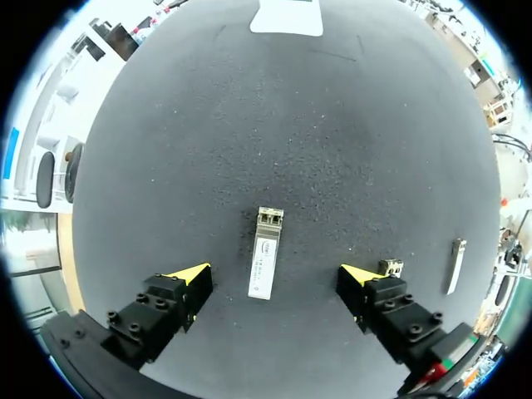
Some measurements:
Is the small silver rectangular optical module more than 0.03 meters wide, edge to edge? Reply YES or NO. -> NO
